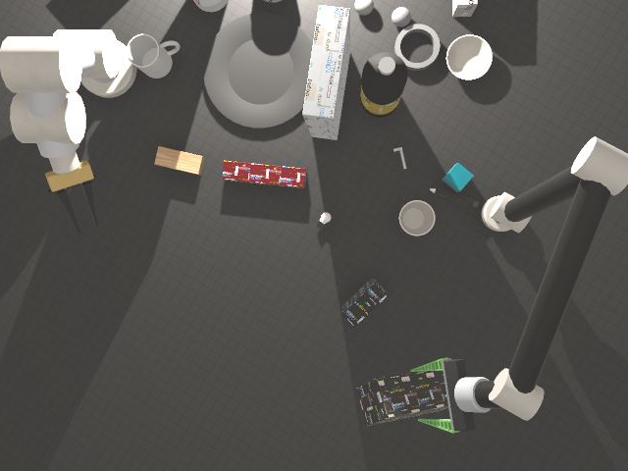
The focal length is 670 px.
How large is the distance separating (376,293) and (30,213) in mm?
855

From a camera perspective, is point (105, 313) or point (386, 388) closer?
point (386, 388)

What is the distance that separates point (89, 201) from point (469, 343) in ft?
2.962

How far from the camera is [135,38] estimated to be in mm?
1459

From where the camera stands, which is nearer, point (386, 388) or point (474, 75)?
point (386, 388)

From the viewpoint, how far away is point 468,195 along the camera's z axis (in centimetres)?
152.1

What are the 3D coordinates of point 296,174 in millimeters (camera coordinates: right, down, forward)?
(-39, -139, 1507)

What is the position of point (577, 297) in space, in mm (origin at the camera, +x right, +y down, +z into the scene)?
(586, 139, 1510)

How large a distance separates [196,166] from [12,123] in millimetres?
408

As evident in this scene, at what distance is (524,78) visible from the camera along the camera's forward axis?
4.960ft

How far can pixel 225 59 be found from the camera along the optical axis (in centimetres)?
154.2

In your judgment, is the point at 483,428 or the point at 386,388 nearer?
the point at 386,388

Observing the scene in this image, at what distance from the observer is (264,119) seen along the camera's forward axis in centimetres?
153.2

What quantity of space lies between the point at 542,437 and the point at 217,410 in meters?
0.741

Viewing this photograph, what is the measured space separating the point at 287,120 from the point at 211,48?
0.244 m

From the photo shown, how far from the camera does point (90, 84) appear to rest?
1.532 metres

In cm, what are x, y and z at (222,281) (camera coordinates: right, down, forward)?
(-21.5, 10.7, 155.4)

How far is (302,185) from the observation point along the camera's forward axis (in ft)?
4.944

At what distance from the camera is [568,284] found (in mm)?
1024

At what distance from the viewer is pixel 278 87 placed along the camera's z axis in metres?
1.539

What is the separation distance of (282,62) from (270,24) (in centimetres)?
9.1
